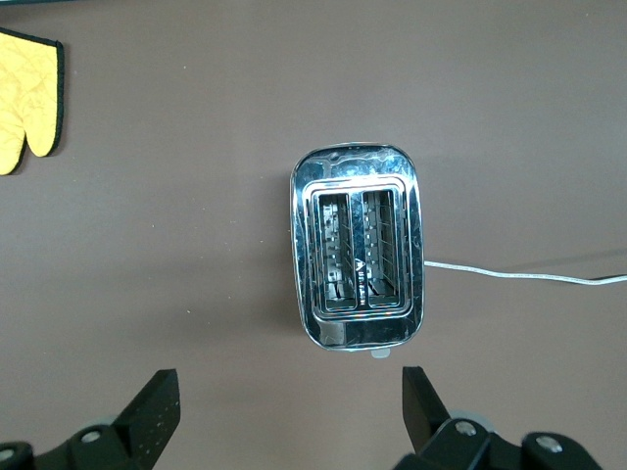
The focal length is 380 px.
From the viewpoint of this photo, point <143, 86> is 60.7cm away.
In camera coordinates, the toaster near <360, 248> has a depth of 44.7cm.
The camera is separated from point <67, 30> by 59.9cm.
